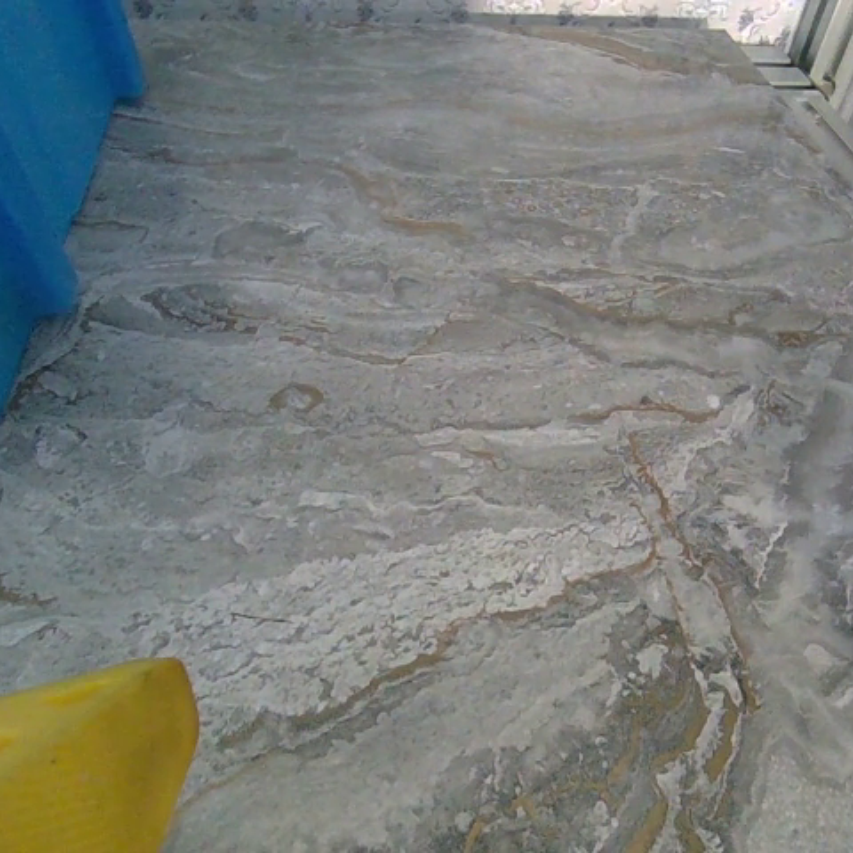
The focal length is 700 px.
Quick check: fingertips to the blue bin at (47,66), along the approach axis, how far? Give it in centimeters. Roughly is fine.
18 cm
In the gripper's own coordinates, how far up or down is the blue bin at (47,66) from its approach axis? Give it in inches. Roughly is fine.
up: 3 in
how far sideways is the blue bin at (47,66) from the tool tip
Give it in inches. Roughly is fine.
left: 6 in
